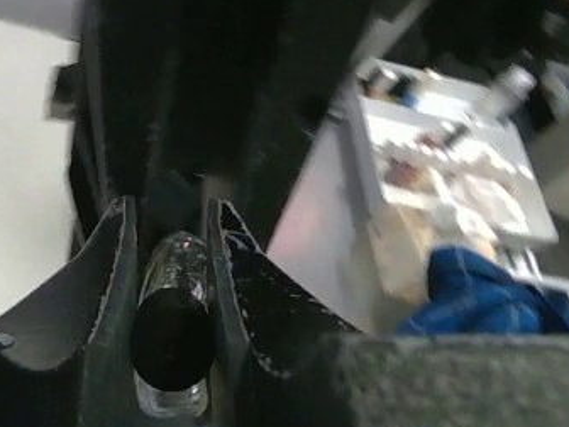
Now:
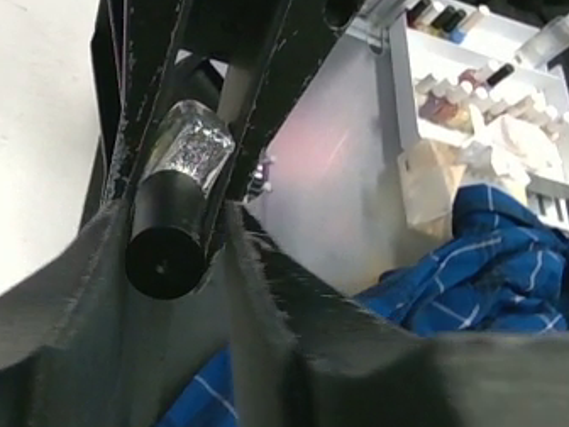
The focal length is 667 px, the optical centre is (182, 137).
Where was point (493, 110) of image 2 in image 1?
[453, 170]
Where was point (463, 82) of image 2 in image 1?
[421, 145]
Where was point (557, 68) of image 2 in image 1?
[509, 124]
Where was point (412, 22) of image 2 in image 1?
[366, 91]
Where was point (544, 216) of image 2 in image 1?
[515, 269]
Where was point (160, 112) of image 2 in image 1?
moved
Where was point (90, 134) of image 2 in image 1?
[63, 230]
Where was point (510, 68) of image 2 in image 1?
[464, 128]
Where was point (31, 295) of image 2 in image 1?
on the gripper
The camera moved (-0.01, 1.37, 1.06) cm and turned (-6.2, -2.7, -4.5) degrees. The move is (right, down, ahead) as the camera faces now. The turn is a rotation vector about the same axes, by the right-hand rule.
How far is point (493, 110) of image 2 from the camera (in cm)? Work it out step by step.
Match in image 1: (453, 170)
Lens distortion: small
Corrected for the turn = (453, 170) rotated by (6.2, 2.7, 4.5) degrees = (489, 121)
Disparity in y = 121 - 110 = 11 px
Pixels from centre = 121 - 137 = -16 px
Depth = (focal length * move down - pixels from centre * move ahead) / disparity = (667 * 1.37 - (-16) * 1.06) / 11 = (913.79 - (-16.96)) / 11 = 930.75 / 11 = 84.6 cm
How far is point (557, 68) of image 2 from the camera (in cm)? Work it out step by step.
Match in image 1: (509, 124)
Lens distortion: small
Corrected for the turn = (509, 124) rotated by (6.2, 2.7, 4.5) degrees = (554, 78)
Disparity in y = 78 - 68 = 10 px
Pixels from centre = 78 - 137 = -59 px
Depth = (focal length * move down - pixels from centre * move ahead) / disparity = (667 * 1.37 - (-59) * 1.06) / 10 = (913.79 - (-62.54)) / 10 = 976.33 / 10 = 97.6 cm
